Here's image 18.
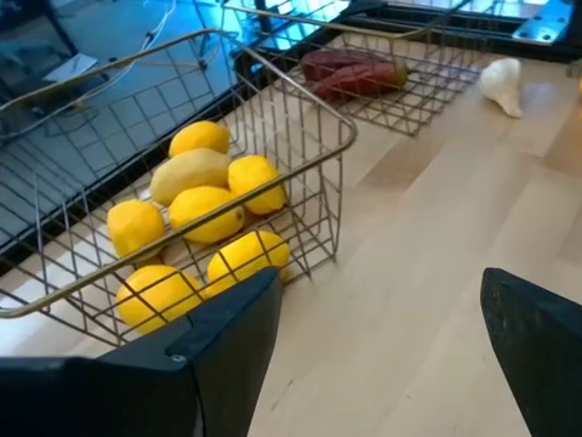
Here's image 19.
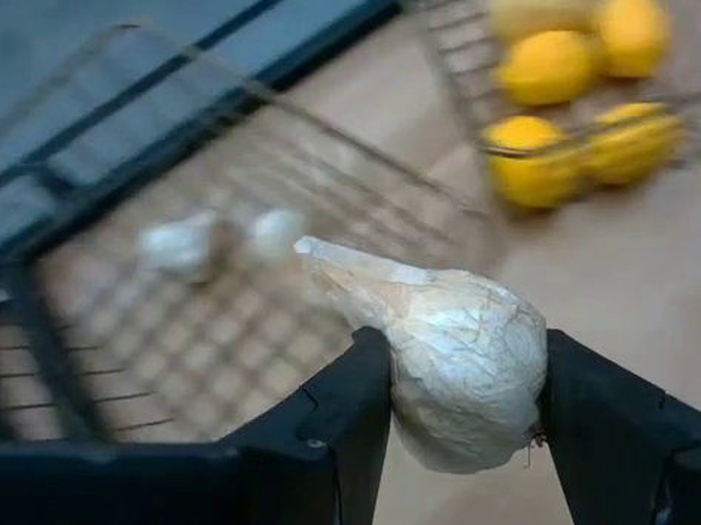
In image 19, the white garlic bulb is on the left.
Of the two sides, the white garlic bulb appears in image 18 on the right.
